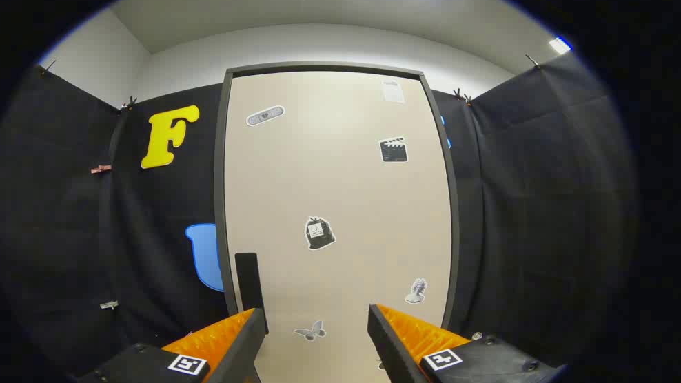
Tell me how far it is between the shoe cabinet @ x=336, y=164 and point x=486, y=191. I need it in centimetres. Approx. 98.9 cm
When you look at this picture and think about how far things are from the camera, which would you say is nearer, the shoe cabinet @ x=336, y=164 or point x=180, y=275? The shoe cabinet @ x=336, y=164
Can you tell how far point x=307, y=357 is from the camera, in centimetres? Approx. 26.3 cm
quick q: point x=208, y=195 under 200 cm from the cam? Yes
